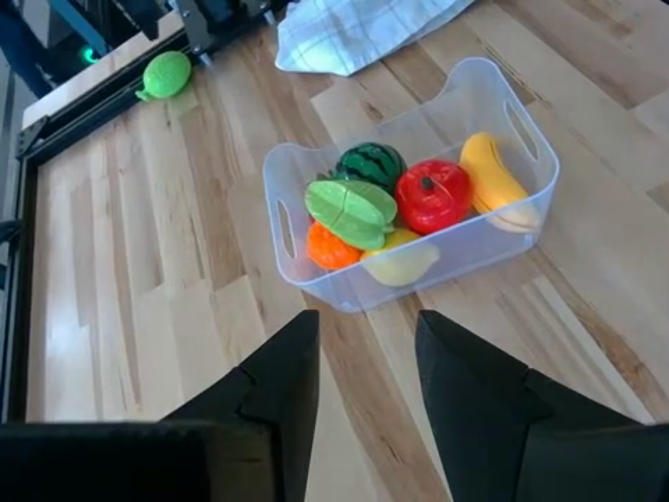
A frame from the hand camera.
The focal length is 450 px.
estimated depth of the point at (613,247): 12.4 in
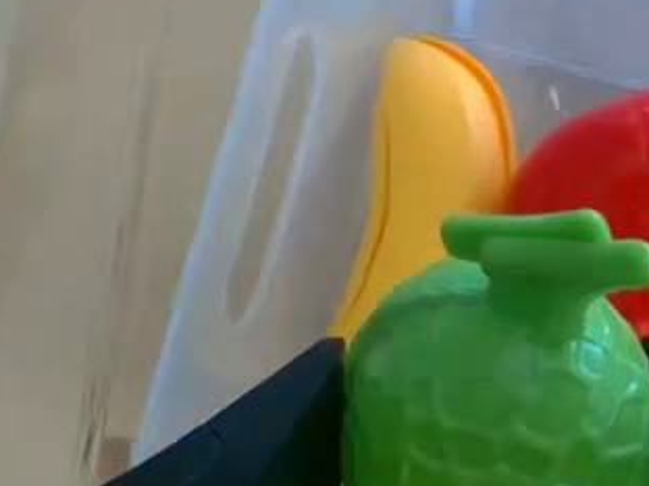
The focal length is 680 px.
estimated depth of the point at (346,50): 7.5 in
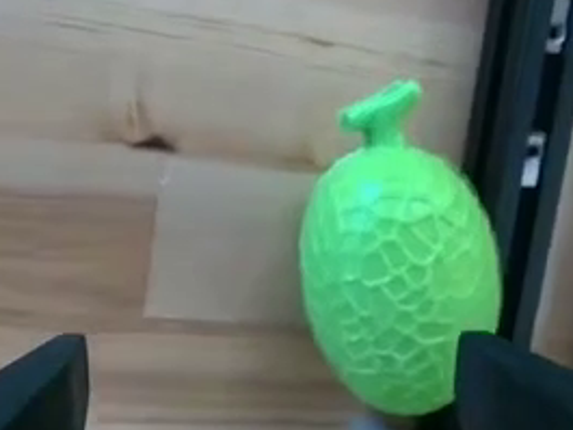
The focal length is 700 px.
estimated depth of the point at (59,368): 3.4 in
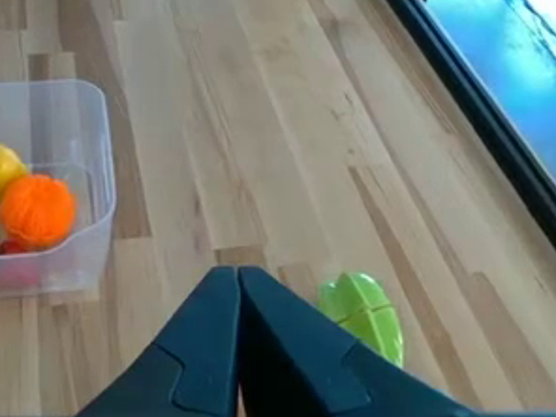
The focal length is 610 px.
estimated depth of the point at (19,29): 22.9 in
